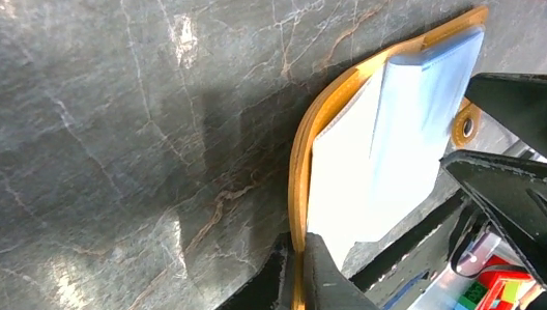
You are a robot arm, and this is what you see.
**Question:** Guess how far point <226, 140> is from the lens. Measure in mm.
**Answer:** 126

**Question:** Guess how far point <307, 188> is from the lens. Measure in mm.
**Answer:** 138

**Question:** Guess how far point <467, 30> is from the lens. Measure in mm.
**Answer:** 189

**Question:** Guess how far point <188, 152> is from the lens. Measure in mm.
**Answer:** 117

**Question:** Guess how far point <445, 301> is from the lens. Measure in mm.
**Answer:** 664

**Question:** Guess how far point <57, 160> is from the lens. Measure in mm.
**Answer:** 92

